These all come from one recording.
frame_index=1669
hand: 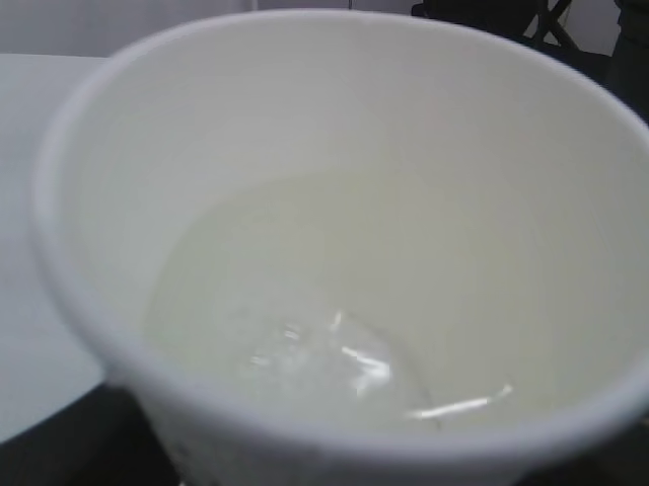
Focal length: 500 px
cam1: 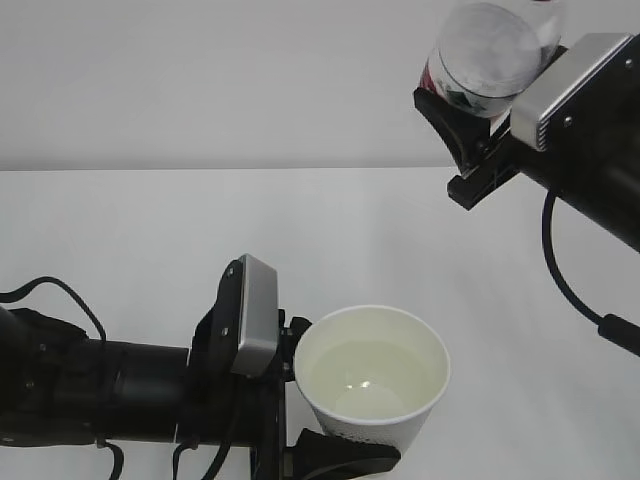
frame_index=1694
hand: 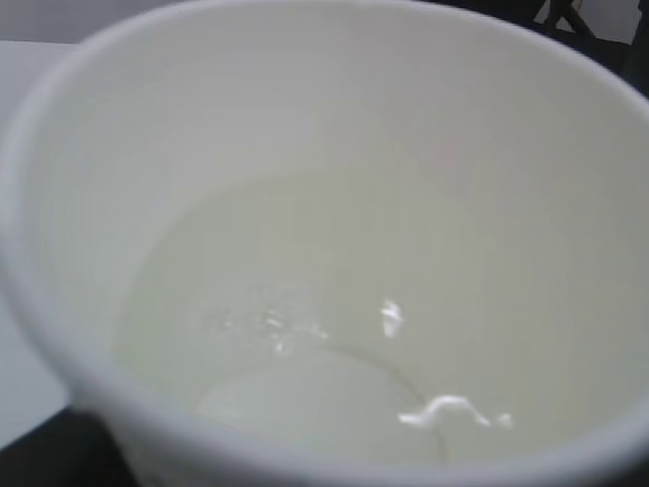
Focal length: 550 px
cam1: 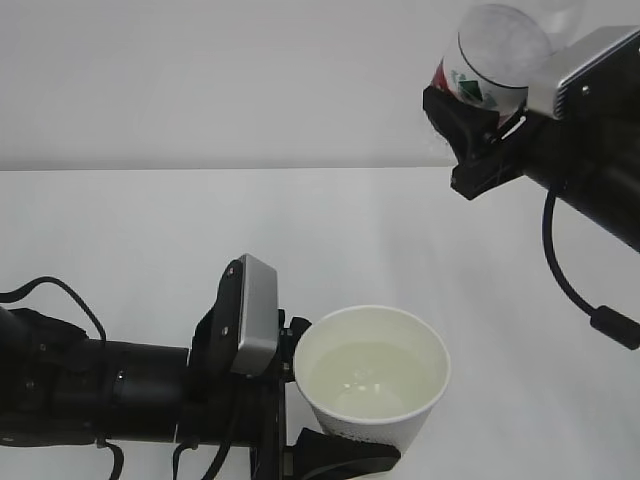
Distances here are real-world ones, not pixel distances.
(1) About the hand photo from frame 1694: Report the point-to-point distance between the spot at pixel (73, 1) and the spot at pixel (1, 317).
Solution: 0.568 meters
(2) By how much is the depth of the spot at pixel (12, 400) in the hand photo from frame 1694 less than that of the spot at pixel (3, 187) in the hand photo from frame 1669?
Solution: 0.122 meters
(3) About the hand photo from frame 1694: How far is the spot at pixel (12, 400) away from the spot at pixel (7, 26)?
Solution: 0.610 meters
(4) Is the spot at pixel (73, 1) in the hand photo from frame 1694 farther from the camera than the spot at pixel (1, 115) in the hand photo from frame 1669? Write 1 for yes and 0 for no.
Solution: 1
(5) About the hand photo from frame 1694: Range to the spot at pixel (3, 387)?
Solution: 0.235 meters
